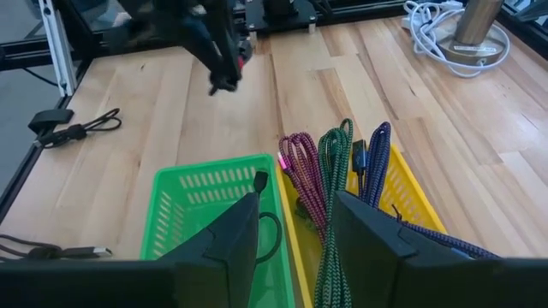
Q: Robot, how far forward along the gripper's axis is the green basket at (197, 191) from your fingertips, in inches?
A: 6.2 inches.
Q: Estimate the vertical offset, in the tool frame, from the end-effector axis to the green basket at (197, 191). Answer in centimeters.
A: Down by 7.7 centimeters.
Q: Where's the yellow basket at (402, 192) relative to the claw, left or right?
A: Right.
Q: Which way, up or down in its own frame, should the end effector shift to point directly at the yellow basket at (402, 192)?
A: Down.
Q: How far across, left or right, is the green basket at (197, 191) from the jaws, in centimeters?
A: Left by 8.7 centimeters.
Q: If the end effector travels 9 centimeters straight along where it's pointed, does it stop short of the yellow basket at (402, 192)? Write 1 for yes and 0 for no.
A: 1
